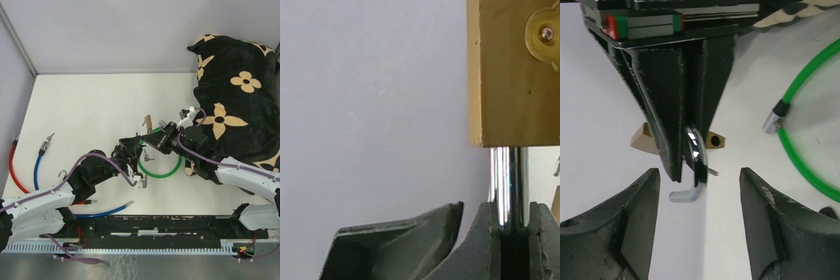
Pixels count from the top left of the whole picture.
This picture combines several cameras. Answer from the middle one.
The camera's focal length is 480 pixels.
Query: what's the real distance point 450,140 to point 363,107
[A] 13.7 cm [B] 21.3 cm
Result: [A] 13.7 cm
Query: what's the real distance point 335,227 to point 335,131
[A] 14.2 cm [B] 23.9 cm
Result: [A] 14.2 cm
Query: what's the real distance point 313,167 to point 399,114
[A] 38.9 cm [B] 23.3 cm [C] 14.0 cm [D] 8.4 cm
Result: [C] 14.0 cm
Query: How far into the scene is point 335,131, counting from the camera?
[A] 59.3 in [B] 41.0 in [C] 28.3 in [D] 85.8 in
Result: [C] 28.3 in
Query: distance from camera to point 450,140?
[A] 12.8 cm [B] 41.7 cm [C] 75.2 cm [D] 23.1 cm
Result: [C] 75.2 cm
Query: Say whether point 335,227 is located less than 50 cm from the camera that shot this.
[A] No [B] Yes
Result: [A] No
